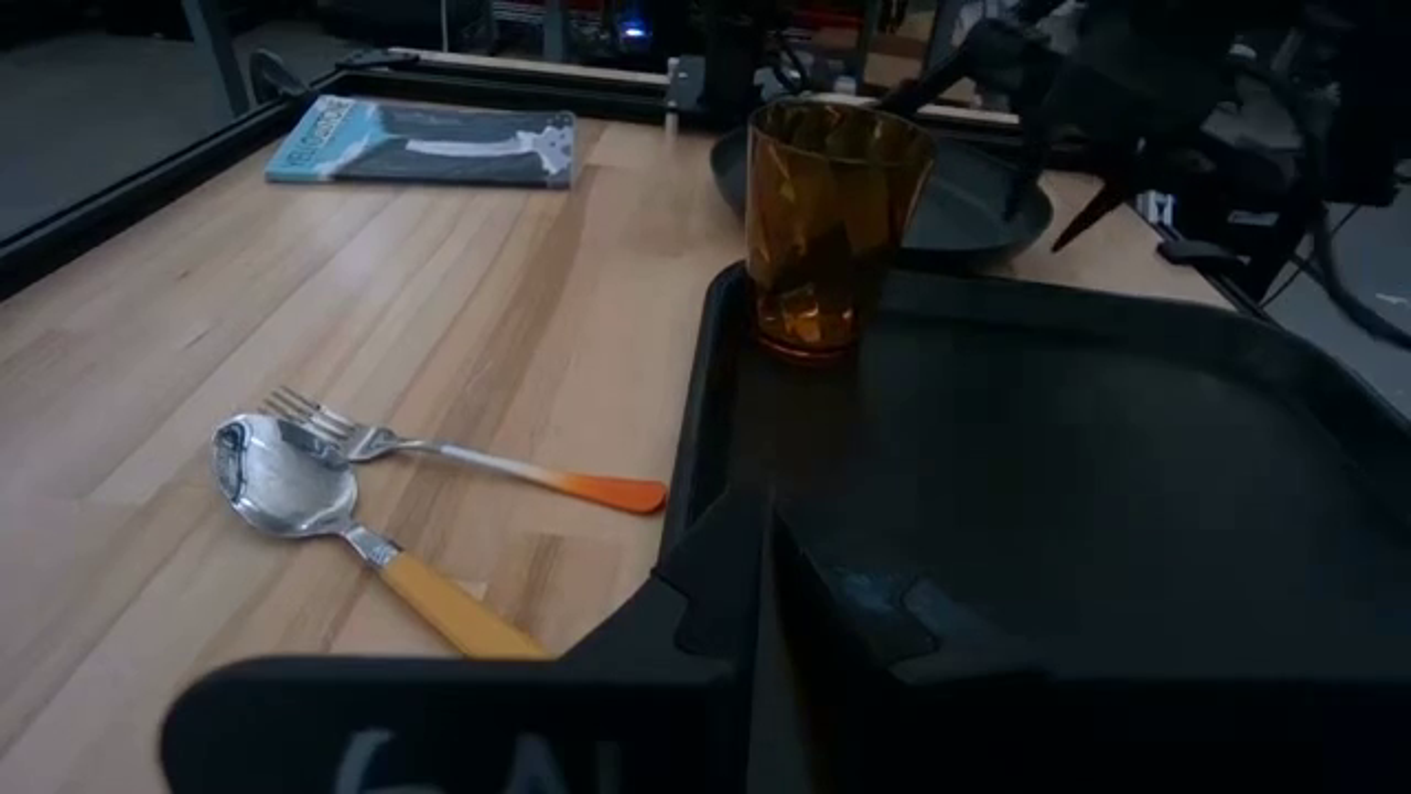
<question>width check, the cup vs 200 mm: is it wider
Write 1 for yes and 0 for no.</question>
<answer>0</answer>
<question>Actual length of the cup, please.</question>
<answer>approx. 128 mm</answer>
